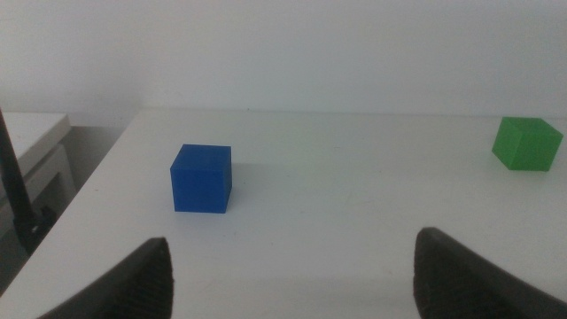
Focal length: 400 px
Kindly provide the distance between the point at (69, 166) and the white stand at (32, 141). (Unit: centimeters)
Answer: 16.4
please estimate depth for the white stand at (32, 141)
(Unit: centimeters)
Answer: 54.8
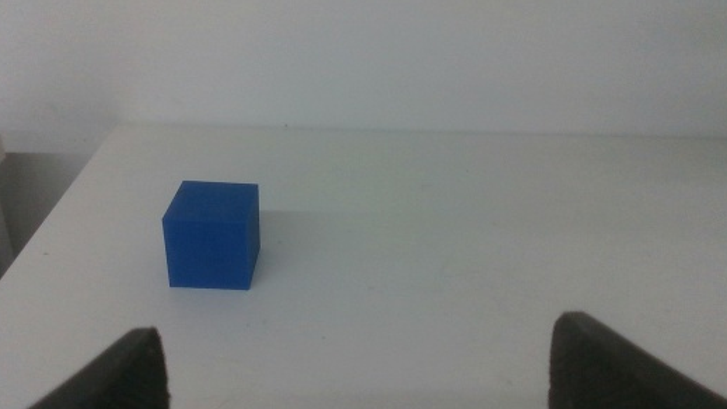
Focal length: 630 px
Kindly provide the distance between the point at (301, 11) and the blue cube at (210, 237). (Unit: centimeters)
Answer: 29.3
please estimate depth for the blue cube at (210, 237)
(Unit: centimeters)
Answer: 38.6
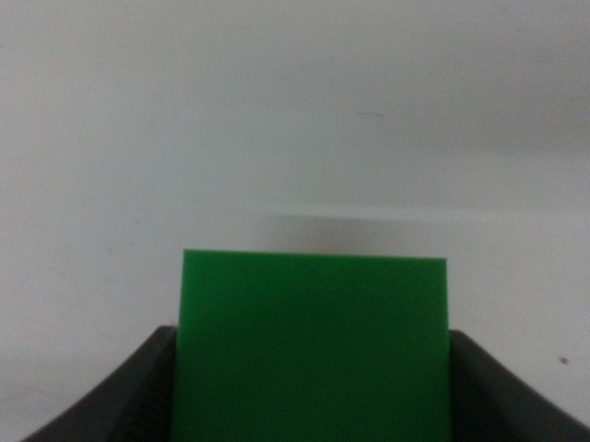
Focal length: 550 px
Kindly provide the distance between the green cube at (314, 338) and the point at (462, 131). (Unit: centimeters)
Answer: 23.4
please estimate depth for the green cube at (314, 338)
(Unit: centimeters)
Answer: 10.2
